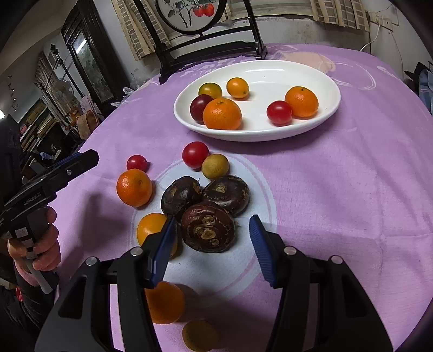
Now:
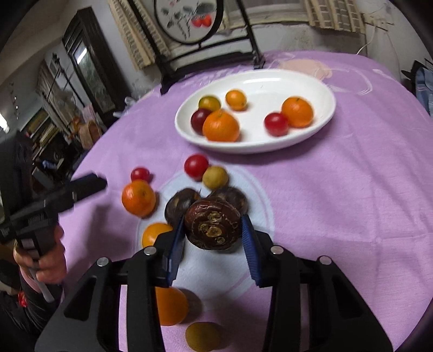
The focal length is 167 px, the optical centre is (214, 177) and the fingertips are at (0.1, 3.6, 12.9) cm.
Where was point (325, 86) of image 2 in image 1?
[329, 78]
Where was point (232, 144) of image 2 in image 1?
[234, 132]
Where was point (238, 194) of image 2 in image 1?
[239, 184]
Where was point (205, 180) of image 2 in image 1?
[204, 169]
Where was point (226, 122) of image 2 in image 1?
[227, 110]
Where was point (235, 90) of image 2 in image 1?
[236, 78]
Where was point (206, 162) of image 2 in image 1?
[206, 150]
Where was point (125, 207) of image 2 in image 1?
[120, 196]
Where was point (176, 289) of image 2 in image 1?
[172, 284]
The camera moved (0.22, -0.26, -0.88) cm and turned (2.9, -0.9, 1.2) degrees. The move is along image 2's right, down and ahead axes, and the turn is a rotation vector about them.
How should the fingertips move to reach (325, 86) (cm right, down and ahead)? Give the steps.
Match in image 1: (329, 78)
Lens distortion: too large to triangulate
Depth ~ 19.2 cm
Right of the camera ~ 17.7 cm
Down from the camera ~ -14.5 cm
Offset = (right, down, depth) - fingertips = (17.7, -14.5, 19.2) - (0.1, 3.6, 12.9) = (17.6, -18.1, 6.3) cm
Is that point where the fingertips would close? no
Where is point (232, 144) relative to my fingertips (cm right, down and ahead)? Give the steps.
Match in image 1: (234, 132)
Lens distortion: small
Corrected for the turn = (234, 132) rotated by (-2.9, 0.9, -1.2) degrees = (236, 140)
Parallax in x = 236 - 232 = 4 px, too small to triangulate
Depth ~ 16.3 cm
Right of the camera = (x - centre x) * depth / focal length = (232 - 214) * 16.3 / 167 = 1.8 cm
Down from the camera = (y - centre y) * depth / focal length = (144 - 177) * 16.3 / 167 = -3.2 cm
Offset = (right, down, depth) - fingertips = (1.8, -3.2, 16.3) - (0.1, 3.6, 12.9) = (1.7, -6.8, 3.4) cm
Is that point where the fingertips would close? no
